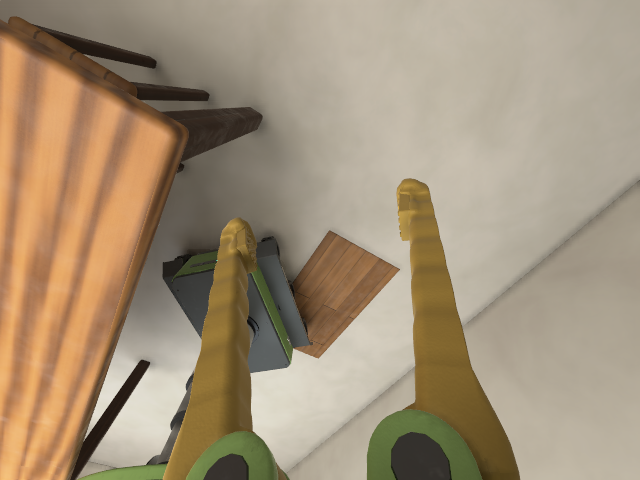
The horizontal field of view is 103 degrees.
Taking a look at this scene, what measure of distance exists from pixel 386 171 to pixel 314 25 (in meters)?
0.529

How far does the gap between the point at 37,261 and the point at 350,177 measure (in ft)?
2.911

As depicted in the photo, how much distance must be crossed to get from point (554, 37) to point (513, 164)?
1.293 feet

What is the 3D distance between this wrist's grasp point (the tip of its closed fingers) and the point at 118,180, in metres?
0.249

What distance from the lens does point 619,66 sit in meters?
0.848

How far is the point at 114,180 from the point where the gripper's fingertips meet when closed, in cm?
25.2

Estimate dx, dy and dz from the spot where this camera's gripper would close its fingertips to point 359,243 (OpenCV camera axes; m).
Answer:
(0.177, 0.032, 0.988)

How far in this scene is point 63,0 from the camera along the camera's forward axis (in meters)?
0.767

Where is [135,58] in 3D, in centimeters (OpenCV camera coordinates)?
(-53.4, -52.5, 74.1)

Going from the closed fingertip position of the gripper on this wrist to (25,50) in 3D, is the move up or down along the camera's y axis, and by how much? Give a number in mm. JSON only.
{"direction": "up", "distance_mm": 150}

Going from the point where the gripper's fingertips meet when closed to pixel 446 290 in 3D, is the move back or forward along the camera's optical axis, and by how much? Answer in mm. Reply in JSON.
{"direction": "back", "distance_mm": 95}

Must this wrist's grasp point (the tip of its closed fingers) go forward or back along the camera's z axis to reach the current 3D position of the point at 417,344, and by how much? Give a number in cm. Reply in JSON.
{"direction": "back", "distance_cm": 10.7}

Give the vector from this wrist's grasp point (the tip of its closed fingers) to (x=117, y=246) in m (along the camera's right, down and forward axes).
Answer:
(-0.252, 0.025, 0.143)

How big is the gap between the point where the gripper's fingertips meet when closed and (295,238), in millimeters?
981

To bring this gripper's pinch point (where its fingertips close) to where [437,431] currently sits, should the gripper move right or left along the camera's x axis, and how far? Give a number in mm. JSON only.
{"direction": "right", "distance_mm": 19}

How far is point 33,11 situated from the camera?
778 millimetres

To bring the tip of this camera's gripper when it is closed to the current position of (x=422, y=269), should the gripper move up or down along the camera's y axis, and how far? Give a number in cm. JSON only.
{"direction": "down", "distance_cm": 2.7}

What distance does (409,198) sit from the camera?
0.141 m

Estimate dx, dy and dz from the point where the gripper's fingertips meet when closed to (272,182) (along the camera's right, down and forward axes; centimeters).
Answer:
(-19.3, -21.4, 85.5)

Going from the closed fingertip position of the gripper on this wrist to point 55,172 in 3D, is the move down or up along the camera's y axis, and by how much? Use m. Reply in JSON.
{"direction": "up", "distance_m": 0.055}
